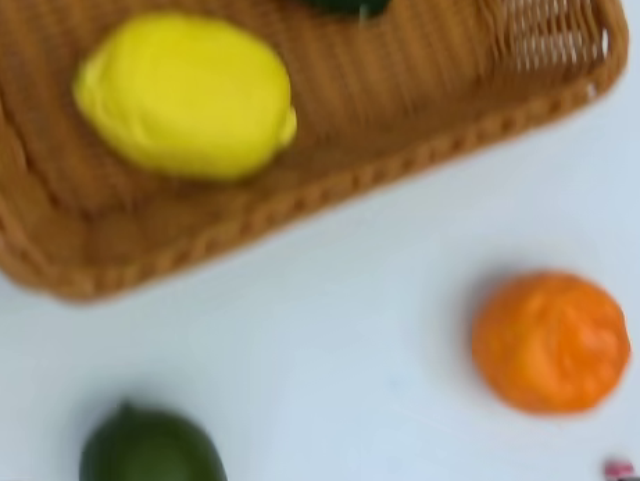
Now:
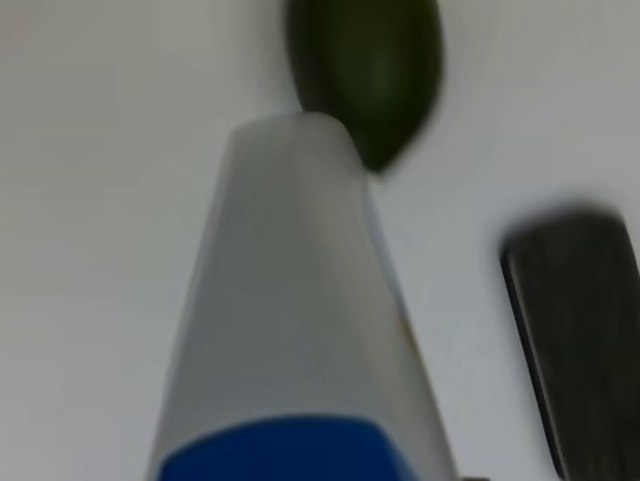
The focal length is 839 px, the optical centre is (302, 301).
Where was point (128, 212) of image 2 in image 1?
out of view
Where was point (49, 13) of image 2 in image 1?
out of view
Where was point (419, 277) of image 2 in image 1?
out of view
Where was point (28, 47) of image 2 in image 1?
out of view
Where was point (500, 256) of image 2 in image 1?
out of view
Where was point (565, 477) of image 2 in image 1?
out of view
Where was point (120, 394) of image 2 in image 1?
out of view
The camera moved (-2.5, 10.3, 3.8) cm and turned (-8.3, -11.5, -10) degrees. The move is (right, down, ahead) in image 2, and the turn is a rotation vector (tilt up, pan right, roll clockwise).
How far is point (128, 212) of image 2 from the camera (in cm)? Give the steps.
Same point in image 1: out of view, so can't triangulate
Estimated depth ≈ 34.4 cm
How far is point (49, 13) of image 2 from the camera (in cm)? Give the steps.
Same point in image 1: out of view, so can't triangulate
Estimated depth ≈ 32.8 cm
